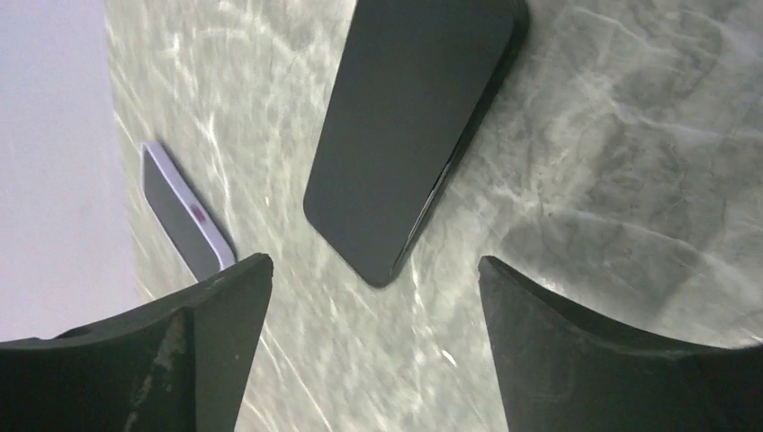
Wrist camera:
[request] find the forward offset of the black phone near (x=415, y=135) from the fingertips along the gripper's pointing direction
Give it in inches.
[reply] 1.9 inches.
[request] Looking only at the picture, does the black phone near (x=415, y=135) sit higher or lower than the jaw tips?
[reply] Higher.
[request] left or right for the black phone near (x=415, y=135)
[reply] Right.
